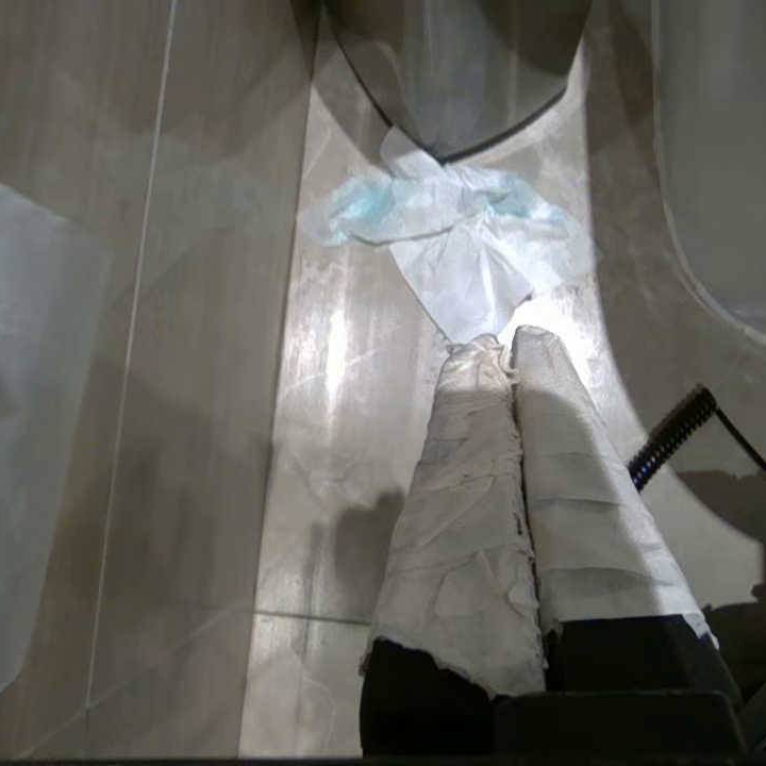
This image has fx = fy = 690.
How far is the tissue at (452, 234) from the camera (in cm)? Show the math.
Physical span ≈ 14.0 cm
Opposite edges: (412, 288), (501, 170)
Span in pixels = sqrt((501 - 412)^2 + (288 - 170)^2) = 148 px
Distance = focal length * physical span / span in pixels = 690 * 14.0 / 148 = 65.3 cm
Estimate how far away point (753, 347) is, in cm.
64.9
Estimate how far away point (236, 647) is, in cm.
59.2
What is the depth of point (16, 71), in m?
0.275
